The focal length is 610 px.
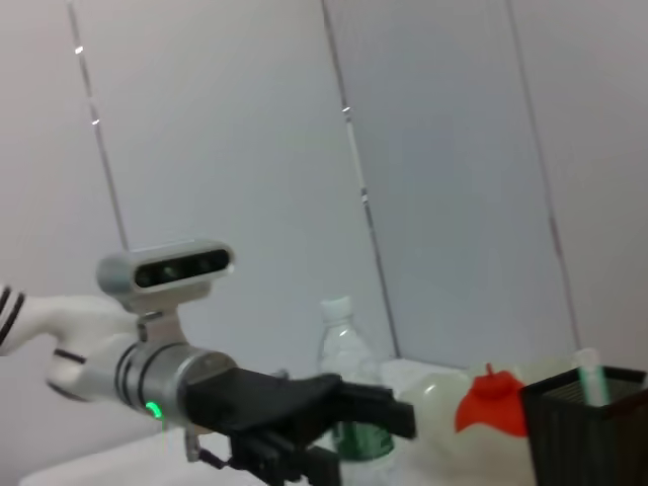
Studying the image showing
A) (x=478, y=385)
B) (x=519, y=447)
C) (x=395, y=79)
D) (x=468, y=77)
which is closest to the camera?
(x=519, y=447)

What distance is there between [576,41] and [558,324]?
314 mm

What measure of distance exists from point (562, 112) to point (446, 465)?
38.2 cm

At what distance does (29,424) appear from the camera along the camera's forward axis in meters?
0.818

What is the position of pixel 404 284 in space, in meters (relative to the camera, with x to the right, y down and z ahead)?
(0.120, 0.064, 0.996)

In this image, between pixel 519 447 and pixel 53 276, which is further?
pixel 53 276

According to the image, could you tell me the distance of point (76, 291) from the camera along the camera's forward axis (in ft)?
2.789

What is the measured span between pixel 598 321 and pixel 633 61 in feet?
0.886

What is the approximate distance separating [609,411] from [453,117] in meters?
0.520

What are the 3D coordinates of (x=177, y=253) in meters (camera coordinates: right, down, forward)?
(-0.115, 0.007, 0.463)

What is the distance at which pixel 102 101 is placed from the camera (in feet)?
2.878

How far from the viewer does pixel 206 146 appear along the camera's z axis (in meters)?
0.937

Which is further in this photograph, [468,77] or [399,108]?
[399,108]

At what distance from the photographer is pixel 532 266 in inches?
29.08

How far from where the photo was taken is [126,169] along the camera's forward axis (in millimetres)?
886

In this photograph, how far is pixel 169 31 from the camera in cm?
92.4

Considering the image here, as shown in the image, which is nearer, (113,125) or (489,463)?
(489,463)

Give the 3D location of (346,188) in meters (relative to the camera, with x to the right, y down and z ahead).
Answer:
(0.027, -0.094, 1.034)

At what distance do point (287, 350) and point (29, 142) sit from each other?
1.569 feet

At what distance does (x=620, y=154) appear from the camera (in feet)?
1.984

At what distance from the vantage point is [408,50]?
0.867 metres

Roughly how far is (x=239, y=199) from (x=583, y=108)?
0.519 m

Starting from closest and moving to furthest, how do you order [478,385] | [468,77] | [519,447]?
[519,447] < [478,385] < [468,77]
